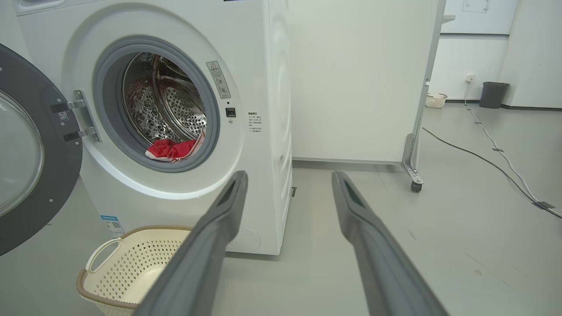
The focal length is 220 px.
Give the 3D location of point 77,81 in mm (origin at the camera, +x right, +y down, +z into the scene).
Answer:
(-472, -175, 490)

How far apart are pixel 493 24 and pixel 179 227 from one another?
326.1 centimetres

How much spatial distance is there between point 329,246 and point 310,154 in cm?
51.5

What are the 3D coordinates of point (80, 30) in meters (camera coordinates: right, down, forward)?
(-0.415, -0.264, 0.430)

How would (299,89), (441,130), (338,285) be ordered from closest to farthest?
(338,285) → (299,89) → (441,130)

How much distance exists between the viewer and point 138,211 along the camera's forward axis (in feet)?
2.010

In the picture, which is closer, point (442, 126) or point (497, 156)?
point (497, 156)

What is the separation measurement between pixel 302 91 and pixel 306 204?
493 millimetres

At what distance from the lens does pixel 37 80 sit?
0.409 meters

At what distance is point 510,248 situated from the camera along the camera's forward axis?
1.991ft

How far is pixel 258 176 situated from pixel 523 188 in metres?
1.137

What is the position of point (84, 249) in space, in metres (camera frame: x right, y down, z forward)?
(-0.641, 0.307, 0.688)

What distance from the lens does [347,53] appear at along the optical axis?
34.54 inches

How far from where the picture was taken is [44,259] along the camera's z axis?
64.8 cm

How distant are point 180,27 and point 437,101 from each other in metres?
2.621

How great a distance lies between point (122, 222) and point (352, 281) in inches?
26.63

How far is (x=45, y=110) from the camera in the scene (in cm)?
42.2

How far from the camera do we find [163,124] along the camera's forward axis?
25.44 inches

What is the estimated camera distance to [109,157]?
57.0cm

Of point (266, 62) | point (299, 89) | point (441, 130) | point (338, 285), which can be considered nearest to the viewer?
point (266, 62)

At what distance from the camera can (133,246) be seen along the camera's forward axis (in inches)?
22.66

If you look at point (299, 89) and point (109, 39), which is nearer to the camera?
point (109, 39)
